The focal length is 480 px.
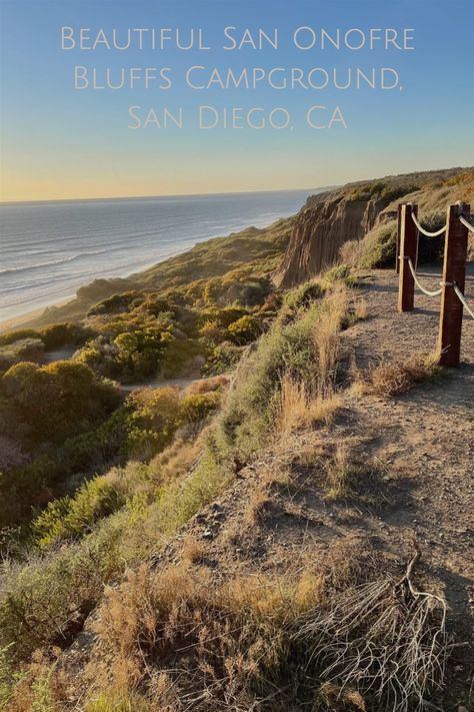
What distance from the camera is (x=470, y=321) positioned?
7234 millimetres

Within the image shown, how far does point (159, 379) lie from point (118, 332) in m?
5.19

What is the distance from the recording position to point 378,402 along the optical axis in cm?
502

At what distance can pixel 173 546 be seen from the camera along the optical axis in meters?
3.56

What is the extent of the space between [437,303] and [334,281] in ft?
12.5

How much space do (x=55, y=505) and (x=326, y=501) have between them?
243 inches

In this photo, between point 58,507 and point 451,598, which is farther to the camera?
point 58,507

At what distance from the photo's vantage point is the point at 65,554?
442 cm

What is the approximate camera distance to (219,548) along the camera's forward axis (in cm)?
336

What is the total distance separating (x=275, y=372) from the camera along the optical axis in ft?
20.9

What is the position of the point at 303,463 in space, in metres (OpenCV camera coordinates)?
(0.56, 0.90, 4.07)

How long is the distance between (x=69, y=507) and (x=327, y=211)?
2784cm

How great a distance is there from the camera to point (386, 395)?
5.09 metres

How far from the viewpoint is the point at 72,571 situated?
160 inches

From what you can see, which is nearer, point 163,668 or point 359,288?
point 163,668

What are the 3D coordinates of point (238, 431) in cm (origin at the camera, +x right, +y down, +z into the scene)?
(2, 89, 573)

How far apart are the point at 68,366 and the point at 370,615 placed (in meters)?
12.4

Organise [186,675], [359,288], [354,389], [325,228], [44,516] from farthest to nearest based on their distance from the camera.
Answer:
[325,228], [359,288], [44,516], [354,389], [186,675]

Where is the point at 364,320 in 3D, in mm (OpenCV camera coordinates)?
(2088, -573, 7898)

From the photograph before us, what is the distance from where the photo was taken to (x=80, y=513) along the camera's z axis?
730 cm

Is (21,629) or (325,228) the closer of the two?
(21,629)

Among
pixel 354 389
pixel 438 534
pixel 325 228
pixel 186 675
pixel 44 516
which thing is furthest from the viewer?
pixel 325 228

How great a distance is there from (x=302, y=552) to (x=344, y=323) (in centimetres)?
527
